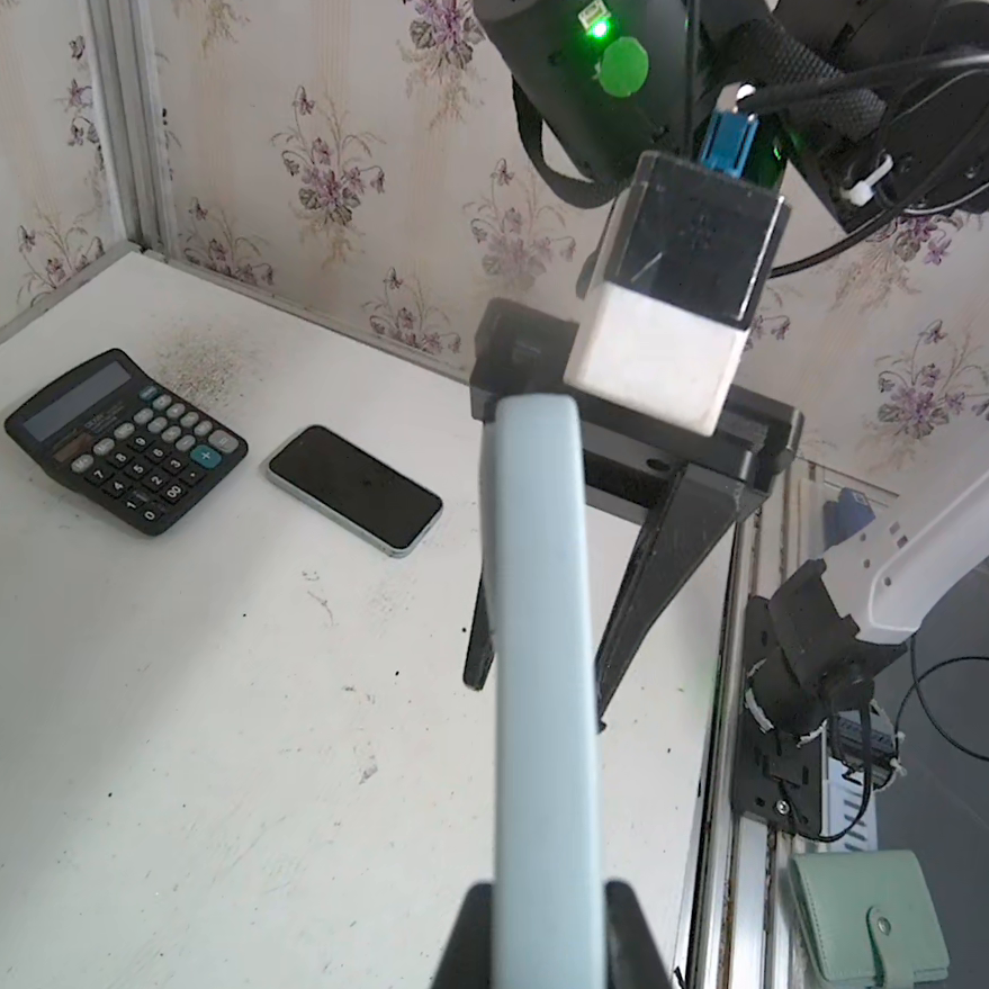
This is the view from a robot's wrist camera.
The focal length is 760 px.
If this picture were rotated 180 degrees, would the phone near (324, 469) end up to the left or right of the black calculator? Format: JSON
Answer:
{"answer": "left"}
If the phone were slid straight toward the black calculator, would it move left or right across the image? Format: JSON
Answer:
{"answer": "left"}
